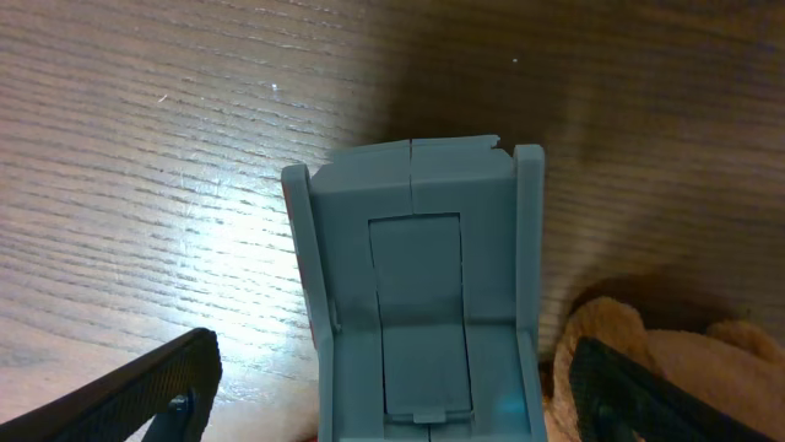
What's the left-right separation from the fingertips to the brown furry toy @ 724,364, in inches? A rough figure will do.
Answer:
4 inches right
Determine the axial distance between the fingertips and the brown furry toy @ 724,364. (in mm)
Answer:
17 millimetres
